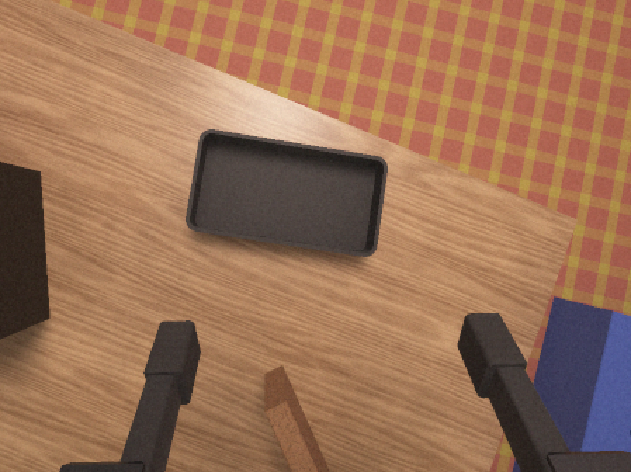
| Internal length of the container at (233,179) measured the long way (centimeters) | 10 cm |
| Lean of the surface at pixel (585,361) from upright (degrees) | 0 deg |
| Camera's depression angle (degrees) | 83 deg |
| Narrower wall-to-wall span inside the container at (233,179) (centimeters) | 5 cm |
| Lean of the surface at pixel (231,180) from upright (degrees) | 90 deg |
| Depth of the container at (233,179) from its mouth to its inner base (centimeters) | 2 cm |
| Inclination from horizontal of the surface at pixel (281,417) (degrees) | 1 deg |
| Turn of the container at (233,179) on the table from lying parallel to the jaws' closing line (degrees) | 10 deg |
